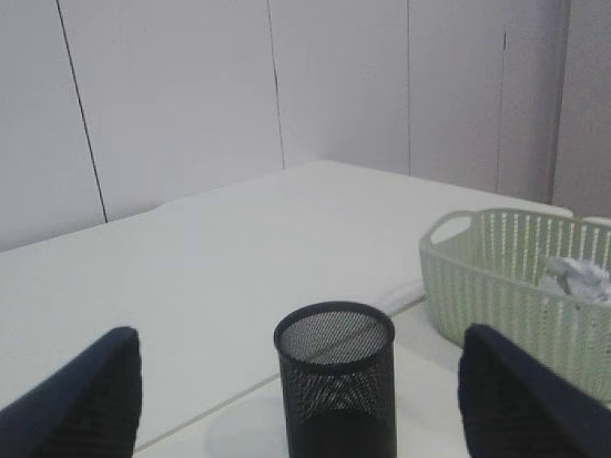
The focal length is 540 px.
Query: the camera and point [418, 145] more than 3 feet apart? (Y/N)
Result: Y.
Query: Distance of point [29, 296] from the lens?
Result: Approx. 2.3 feet.
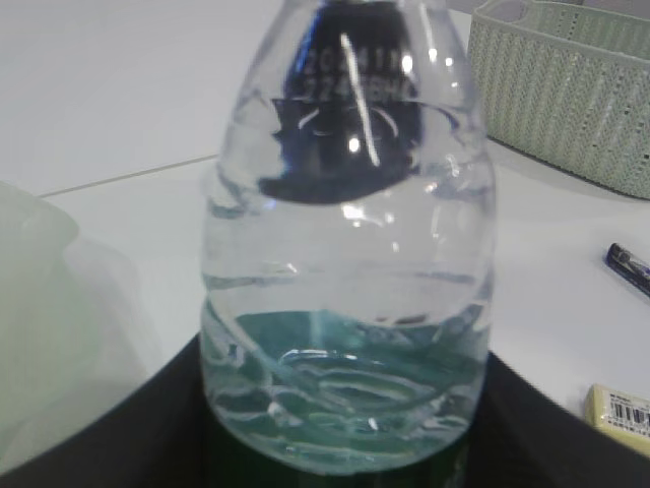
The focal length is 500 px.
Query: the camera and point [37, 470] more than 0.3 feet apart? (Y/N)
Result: N.
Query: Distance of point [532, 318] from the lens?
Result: Approx. 0.8 feet.
